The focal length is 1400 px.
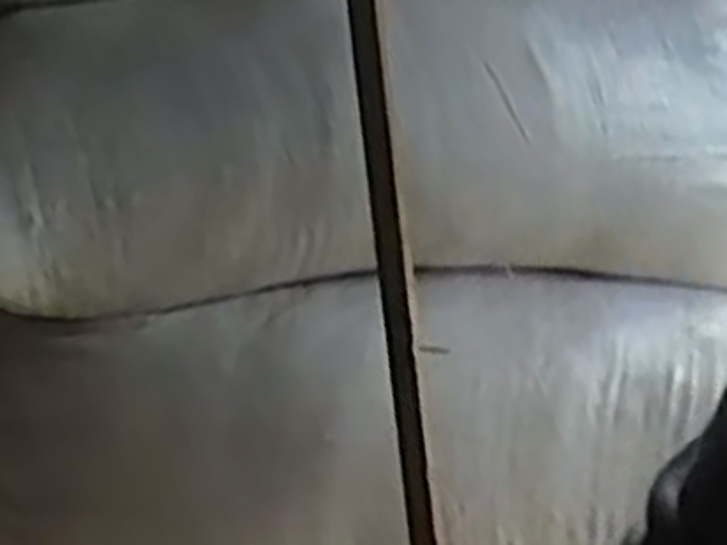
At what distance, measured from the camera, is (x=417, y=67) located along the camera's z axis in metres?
1.147

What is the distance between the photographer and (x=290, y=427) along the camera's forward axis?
1.129 metres

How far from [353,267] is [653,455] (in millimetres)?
309

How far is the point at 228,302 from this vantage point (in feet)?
3.930

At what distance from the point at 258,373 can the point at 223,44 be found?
0.268 meters

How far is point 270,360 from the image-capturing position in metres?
1.178

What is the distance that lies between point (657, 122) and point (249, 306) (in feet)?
1.238

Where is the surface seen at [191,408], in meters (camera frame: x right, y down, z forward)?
(-0.137, 0.108, 1.122)

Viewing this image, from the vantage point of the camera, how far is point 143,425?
1.097 m

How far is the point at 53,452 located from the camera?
3.891 ft

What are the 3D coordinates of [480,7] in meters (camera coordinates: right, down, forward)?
(0.098, -0.219, 1.171)

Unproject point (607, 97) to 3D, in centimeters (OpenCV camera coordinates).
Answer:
(20.4, -14.6, 117.1)

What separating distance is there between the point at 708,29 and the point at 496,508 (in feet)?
1.481

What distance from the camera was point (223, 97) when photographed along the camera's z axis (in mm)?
1159

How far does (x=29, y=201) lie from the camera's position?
1107 millimetres

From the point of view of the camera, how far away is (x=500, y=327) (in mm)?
1175

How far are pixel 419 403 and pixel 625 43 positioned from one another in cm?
35.0

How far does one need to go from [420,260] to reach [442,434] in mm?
149
